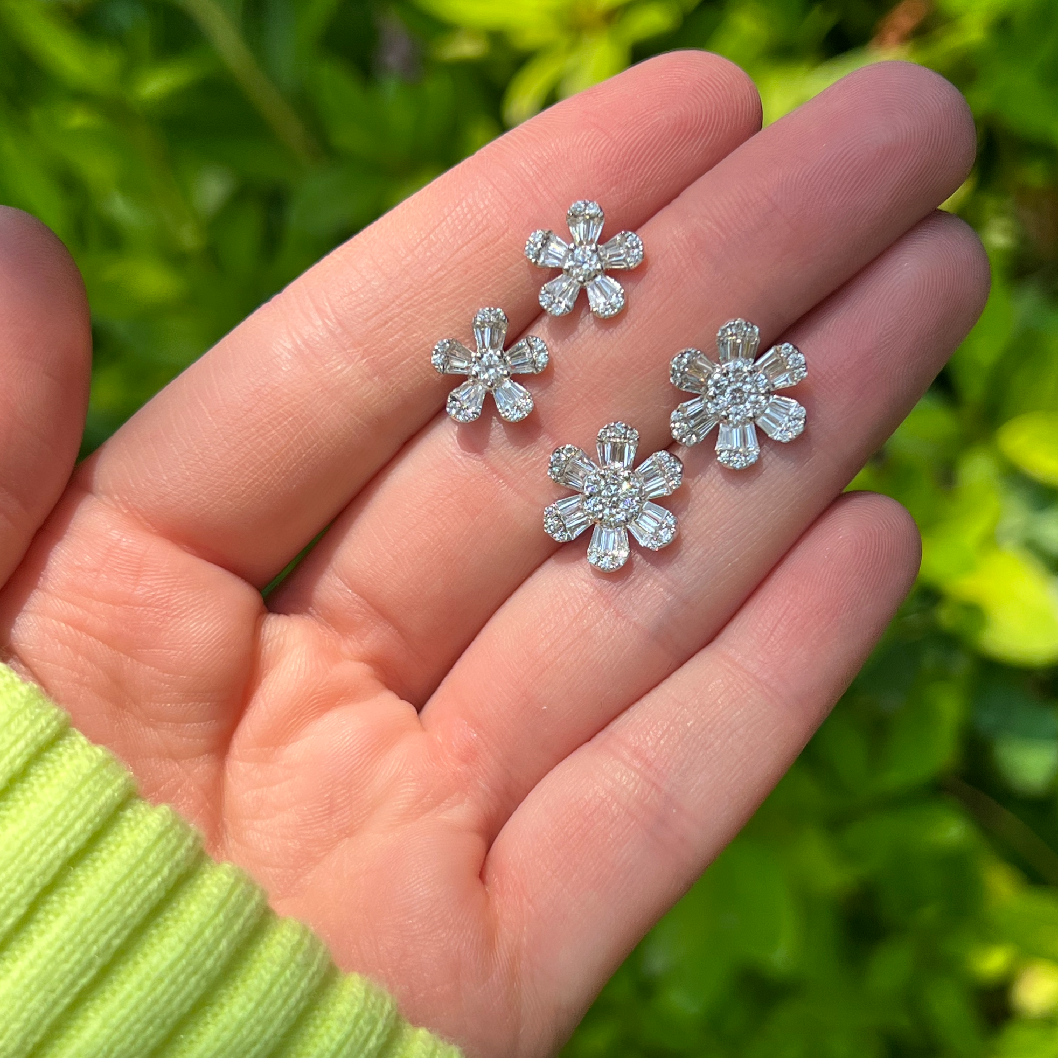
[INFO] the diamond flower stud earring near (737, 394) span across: 0.5 in
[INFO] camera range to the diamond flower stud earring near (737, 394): 5.2 in
